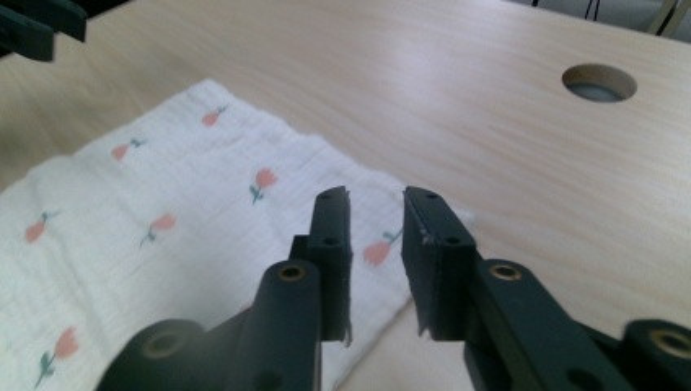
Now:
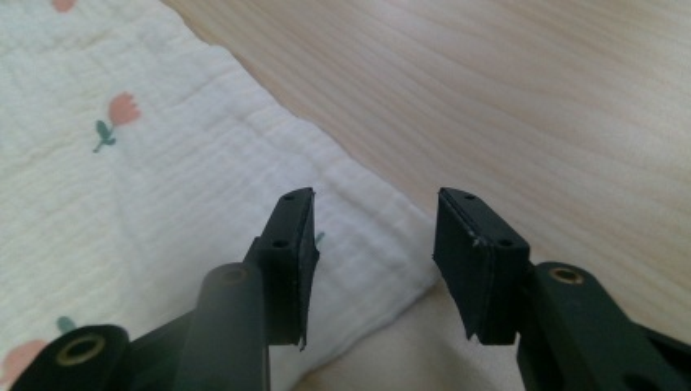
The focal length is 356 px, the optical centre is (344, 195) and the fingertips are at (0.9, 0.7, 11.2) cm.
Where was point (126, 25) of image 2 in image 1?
[252, 129]
